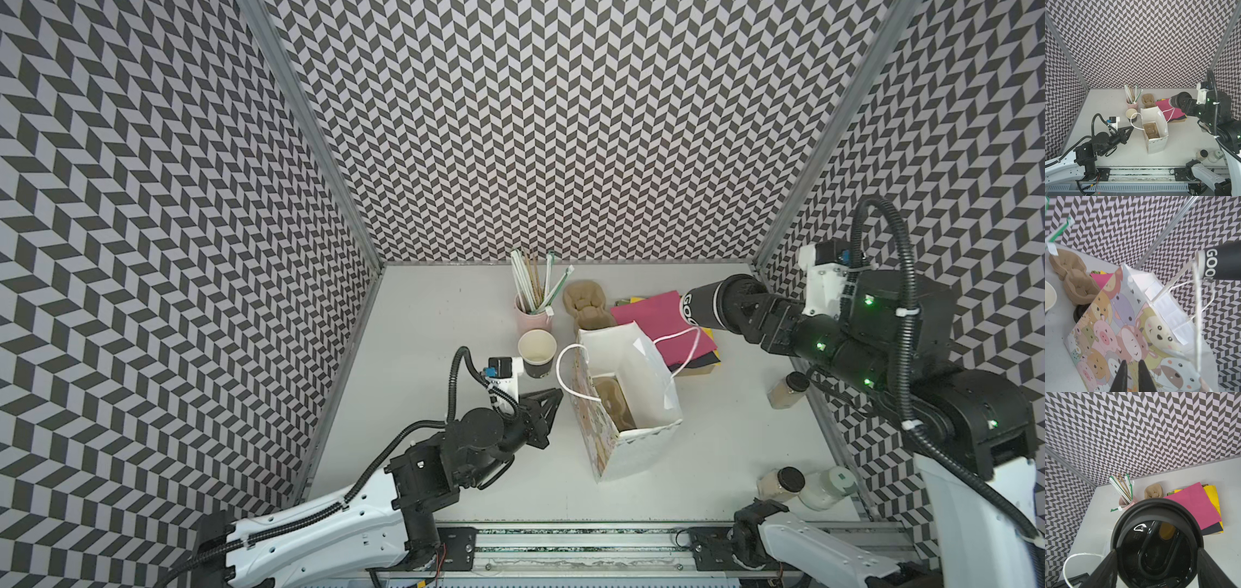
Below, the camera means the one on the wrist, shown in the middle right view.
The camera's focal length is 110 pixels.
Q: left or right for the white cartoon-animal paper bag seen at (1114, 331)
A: left
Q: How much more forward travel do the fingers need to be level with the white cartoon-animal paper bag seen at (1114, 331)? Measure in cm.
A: 8.0 centimetres
